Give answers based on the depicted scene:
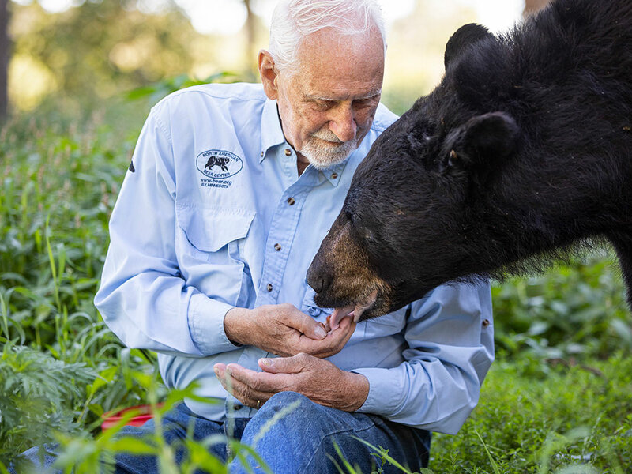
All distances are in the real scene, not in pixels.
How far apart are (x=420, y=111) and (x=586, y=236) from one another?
33.5 inches

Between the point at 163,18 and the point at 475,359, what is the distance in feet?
75.7

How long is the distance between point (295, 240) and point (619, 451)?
1.79m

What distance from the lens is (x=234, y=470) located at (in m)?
2.22

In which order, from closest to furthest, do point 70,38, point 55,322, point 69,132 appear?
point 55,322 < point 69,132 < point 70,38

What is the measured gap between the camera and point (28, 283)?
476cm

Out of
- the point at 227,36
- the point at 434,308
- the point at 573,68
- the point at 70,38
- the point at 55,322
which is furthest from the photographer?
the point at 227,36

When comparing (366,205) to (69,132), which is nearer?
(366,205)

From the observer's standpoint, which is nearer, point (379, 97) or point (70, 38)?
point (379, 97)

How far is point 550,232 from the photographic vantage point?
273 cm

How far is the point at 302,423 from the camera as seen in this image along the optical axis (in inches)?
99.1

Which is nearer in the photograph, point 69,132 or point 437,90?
point 437,90

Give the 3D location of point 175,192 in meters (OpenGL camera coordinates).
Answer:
(-0.63, 0.20, -3.14)

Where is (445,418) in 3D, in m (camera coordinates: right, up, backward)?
(0.56, -0.79, -3.03)

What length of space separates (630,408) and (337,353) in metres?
2.30

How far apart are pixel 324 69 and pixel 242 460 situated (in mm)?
1703

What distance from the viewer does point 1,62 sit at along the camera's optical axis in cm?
1293

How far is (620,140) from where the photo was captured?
254 cm

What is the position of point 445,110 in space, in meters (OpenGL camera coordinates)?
(0.51, 0.49, -2.72)

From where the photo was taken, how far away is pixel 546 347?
230 inches

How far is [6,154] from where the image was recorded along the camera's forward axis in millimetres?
7526

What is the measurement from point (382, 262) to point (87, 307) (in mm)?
2251

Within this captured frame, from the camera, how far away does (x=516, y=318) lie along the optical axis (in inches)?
233
